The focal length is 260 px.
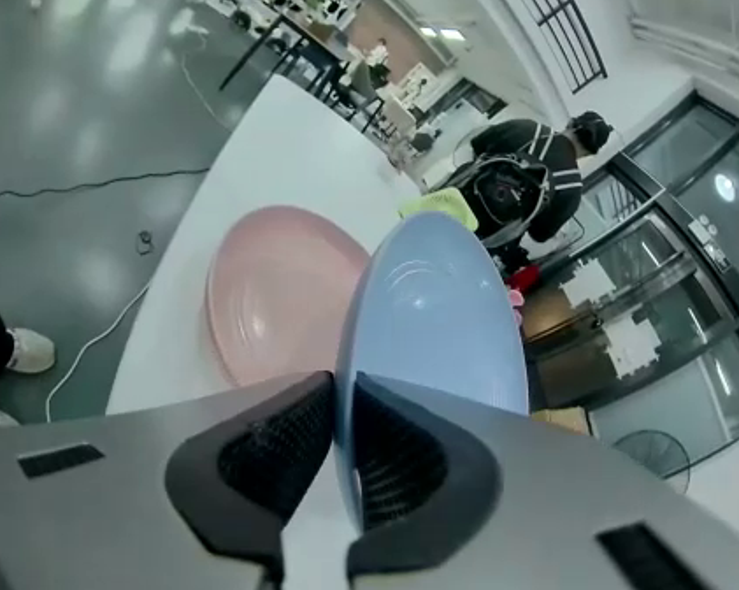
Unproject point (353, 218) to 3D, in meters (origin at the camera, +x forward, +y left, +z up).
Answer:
(0.465, 0.027, 0.137)

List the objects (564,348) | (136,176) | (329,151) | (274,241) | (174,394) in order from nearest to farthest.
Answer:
1. (174,394)
2. (274,241)
3. (329,151)
4. (136,176)
5. (564,348)

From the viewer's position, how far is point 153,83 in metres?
1.02

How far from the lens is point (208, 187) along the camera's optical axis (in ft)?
0.84

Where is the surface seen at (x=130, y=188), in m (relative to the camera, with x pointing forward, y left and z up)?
(0.803, 1.001, 0.407)

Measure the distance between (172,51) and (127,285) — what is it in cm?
205.7

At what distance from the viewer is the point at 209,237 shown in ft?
0.78

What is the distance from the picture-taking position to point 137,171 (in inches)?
33.18

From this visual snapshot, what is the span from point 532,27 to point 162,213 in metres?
4.76

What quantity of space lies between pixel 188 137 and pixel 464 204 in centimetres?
148.9

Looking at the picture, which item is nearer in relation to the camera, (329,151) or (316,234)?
(316,234)

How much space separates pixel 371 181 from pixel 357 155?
3.58 inches

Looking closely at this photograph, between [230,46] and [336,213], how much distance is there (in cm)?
324.8

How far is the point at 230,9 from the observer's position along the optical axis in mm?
2186

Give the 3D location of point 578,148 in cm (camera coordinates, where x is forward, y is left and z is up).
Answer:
(93.9, -97.4, 61.5)

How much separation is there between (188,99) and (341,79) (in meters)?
2.50

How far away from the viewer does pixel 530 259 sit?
11.035 ft

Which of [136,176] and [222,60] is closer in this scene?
[136,176]

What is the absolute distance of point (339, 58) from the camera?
1.39 metres

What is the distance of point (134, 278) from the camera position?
738 millimetres

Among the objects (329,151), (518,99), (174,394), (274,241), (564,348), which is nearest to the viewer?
(174,394)

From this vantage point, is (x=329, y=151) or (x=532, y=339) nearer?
(x=329, y=151)

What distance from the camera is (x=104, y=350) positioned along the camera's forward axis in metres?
0.59
